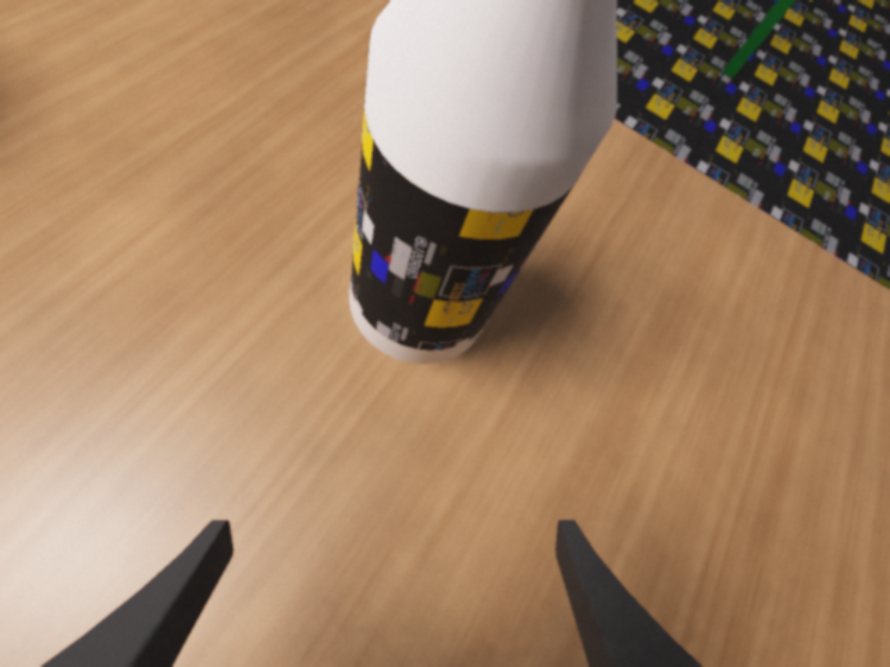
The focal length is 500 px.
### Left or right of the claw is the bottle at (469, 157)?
right

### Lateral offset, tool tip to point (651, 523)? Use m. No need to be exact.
right by 0.10 m

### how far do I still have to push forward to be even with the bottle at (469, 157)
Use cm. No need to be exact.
3 cm

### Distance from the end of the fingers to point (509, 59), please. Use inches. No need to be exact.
4 in

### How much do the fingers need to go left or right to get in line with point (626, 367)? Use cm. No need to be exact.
right by 10 cm

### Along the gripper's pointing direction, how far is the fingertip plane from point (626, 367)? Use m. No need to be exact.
0.13 m

